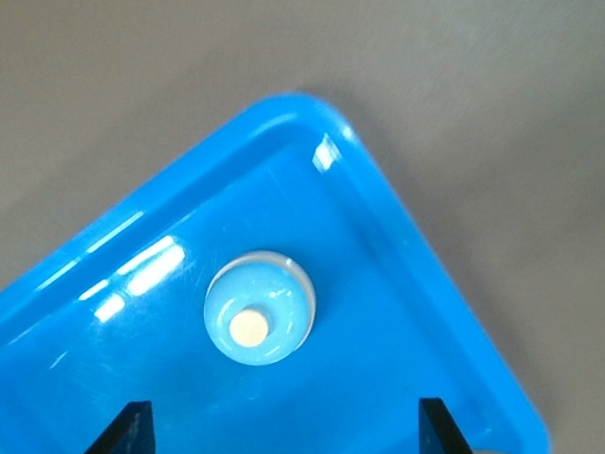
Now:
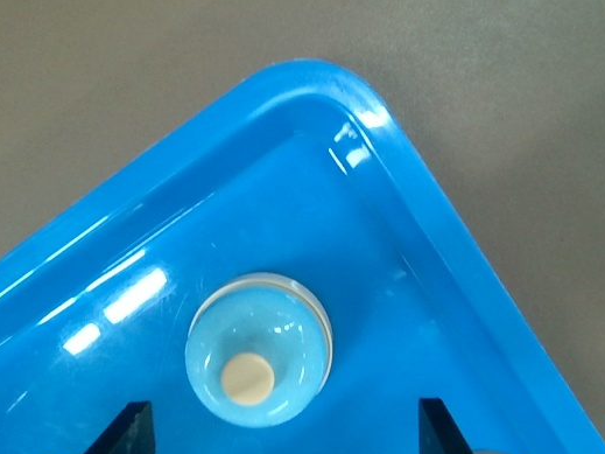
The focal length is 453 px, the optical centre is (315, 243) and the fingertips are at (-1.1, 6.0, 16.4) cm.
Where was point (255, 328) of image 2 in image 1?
[255, 293]
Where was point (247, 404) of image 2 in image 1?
[249, 346]
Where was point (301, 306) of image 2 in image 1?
[290, 277]
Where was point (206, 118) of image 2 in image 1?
[217, 139]
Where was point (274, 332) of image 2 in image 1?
[269, 296]
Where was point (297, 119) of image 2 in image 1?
[286, 136]
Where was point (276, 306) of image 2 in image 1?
[271, 277]
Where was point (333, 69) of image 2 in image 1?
[312, 100]
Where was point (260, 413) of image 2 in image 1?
[259, 354]
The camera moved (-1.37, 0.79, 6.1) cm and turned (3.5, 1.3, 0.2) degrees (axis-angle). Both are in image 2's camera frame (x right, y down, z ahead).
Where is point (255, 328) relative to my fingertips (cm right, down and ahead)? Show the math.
In image 1: (255, 293)
Lens distortion: small
Without the rotation = (255, 293) rotated by (-3.5, -1.3, -0.2) degrees = (244, 322)
Shift in x = 244 - 255 = -11 px
Pixels from centre = 244 - 315 = -71 px
Depth = (focal length · move right - pixels from centre · move ahead) / shift = (453 · (-1.37) - (-71) · 6.1) / (-11) = (-620.61 - (-433.1)) / (-11) = -187.51 / (-11) = 17.0 cm
Right of the camera = (x - centre x) · depth / focal length = (255 - 315) · 17.0 / 453 = -2.3 cm
Down from the camera = (y - centre y) · depth / focal length = (328 - 243) · 17.0 / 453 = 3.2 cm
From the fingertips = (right, down, depth) - fingertips = (-2.3, 3.2, 17.0) - (-1.1, 6.0, 16.4) = (-1.2, -2.8, 0.6) cm
Between the fingers? no
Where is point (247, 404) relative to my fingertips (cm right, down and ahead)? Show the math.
In image 1: (249, 346)
Lens distortion: small
Without the rotation = (249, 346) rotated by (-3.5, -1.3, -0.2) degrees = (238, 376)
Shift in y = 376 - 404 = -28 px
Pixels from centre = 376 - 243 = 133 px
Depth = (focal length · move down - pixels from centre · move ahead) / shift = (453 · 0.79 - 133 · 6.1) / (-28) = (357.87 - 811.3) / (-28) = -453.43 / (-28) = 16.2 cm
Right of the camera = (x - centre x) · depth / focal length = (247 - 315) · 16.2 / 453 = -2.4 cm
Down from the camera = (y - centre y) · depth / focal length = (404 - 243) · 16.2 / 453 = 5.8 cm
From the fingertips = (right, down, depth) - fingertips = (-2.4, 5.8, 16.2) - (-1.1, 6.0, 16.4) = (-1.3, -0.2, -0.2) cm
Between the fingers? yes
